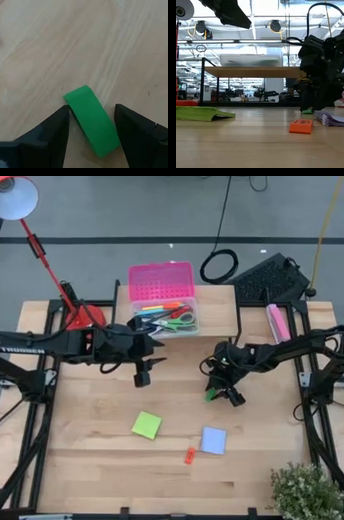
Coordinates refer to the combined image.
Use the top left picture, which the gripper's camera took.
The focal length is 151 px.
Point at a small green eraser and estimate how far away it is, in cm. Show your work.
Position in the image: (92, 121)
Endpoints: (76, 89), (112, 151)
Size in the image = √((112 − 76)² + (151 − 89)²) = 72 px
Actual size ≈ 4.8 cm
Distance = focal length × actual size / size in the image = 151 × 4.8 / 72 = 10.1 cm
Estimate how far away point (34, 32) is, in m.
0.14
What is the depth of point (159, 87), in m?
0.11
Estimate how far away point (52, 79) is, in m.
0.12
